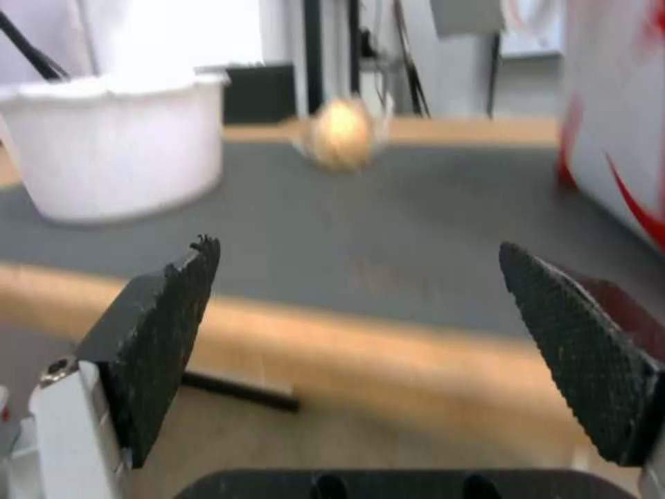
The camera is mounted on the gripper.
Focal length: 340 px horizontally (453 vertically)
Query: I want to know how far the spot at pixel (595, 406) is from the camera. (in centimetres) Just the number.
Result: 7.9
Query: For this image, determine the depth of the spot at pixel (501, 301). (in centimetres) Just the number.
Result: 21.4
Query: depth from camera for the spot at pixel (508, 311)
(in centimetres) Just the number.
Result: 20.5
